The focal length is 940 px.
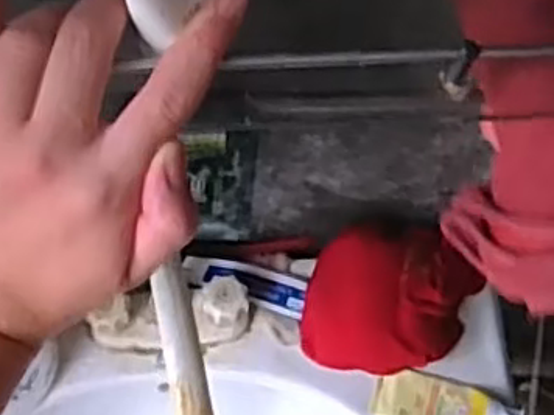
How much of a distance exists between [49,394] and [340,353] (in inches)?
9.96

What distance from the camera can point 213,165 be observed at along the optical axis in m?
0.516

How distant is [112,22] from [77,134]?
0.149 ft

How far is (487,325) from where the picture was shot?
0.842 m

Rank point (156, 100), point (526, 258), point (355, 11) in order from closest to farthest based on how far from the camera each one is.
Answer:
point (156, 100) → point (526, 258) → point (355, 11)

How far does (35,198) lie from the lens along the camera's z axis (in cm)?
36.1

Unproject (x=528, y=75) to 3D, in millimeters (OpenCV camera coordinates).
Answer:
(111, -59, 422)

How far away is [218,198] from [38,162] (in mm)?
188

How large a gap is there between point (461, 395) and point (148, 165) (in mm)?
522

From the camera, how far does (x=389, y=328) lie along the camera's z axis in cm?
79.2

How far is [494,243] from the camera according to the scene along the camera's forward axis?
0.432m

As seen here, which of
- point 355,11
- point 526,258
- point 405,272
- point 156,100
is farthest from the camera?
point 405,272

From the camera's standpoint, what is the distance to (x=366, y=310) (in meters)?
0.793

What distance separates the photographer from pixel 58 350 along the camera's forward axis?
819 millimetres

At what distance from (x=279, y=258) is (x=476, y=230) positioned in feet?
1.356

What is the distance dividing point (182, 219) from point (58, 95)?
6.8cm

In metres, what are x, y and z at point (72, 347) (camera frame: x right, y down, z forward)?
(-0.180, 0.123, 0.826)

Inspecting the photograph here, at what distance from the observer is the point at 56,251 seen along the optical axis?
0.365m

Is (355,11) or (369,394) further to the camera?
(369,394)

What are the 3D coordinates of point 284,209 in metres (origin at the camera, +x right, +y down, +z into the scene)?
(0.006, 0.001, 0.792)

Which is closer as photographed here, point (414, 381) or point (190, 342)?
point (190, 342)

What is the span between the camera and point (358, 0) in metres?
0.528

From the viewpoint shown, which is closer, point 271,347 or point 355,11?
point 355,11
